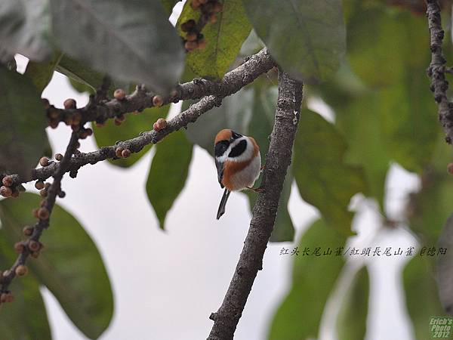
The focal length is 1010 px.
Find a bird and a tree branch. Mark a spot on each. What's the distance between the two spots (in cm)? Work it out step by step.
Bird: at (235, 163), depth ≈ 91.8 cm
Tree branch: at (262, 210), depth ≈ 83.3 cm
Gap across the image ≈ 4.4 cm
Depth gap = 91.8 − 83.3 = 8.5 cm
Straight-line distance = √(gap across the image² + depth gap²) = √(4.4² + 8.5²) = 9.6 cm
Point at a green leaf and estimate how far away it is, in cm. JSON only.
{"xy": [262, 139], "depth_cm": 112.3}
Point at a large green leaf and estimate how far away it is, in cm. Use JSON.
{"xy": [326, 170], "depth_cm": 115.6}
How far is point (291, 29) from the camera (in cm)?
73.4
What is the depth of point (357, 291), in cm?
152.5
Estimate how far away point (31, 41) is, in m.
0.659
